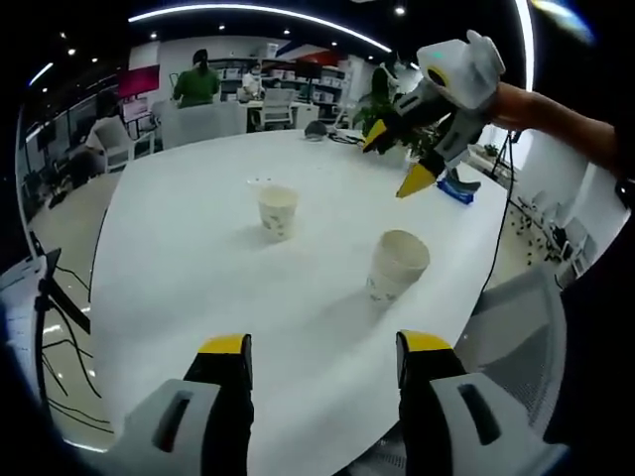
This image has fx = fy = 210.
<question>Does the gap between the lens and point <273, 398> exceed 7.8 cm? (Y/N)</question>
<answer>Y.</answer>
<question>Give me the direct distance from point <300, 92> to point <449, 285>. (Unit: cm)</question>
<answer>Around 403.4 cm, point to point.</answer>
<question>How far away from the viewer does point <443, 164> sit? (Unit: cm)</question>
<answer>Maybe 19.9 cm.</answer>
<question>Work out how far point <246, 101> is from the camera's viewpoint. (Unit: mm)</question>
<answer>Looks like 2400 mm.</answer>
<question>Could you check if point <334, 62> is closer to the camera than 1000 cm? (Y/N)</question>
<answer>Y.</answer>
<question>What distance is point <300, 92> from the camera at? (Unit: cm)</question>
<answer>318.5 cm.</answer>
